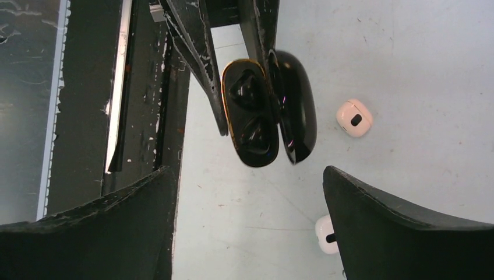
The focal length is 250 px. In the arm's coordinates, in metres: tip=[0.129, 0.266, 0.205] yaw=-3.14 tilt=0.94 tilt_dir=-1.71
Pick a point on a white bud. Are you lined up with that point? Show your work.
White bud: at (354, 117)
Going straight down, the gripper lands at: (247, 170)
Offset right in the picture ≈ 0.189 m
Offset up in the picture ≈ 0.059 m
Picture right, in the arm's axes = (cos(yaw), sin(yaw)) = (cos(-3.14), sin(-3.14)) = (-1.000, -0.002)
Picture up, in the arm's axes = (-sin(yaw), cos(yaw)) = (0.002, -1.000)
Move = offset right · picture right + offset up · picture up = 0.189 · (-1.000, -0.002) + 0.059 · (0.002, -1.000) = (-0.189, -0.059) m
Goal = tip + move = (0.129, 0.266) + (-0.189, -0.059) = (-0.060, 0.207) m
Length of the move = √((-0.189)² + (-0.059)²) = 0.198 m
Lined up (within 0.02 m)? 0.198 ≥ 0.02, so no
